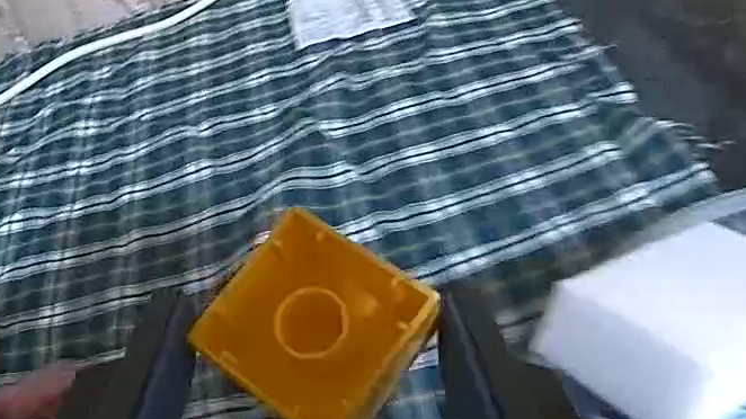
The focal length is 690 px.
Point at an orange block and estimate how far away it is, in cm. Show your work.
Location: (318, 328)
Opposite edges: (261, 402), (370, 252)
Apparent size = √((370 − 261)² + (402 − 252)²) = 185 px
Actual size ≈ 3.0 cm
Depth = focal length × actual size ÷ apparent size = 690 × 3.0 ÷ 185 = 11.2 cm
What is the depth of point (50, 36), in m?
0.557
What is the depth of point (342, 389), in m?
0.103
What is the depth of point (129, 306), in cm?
30.6
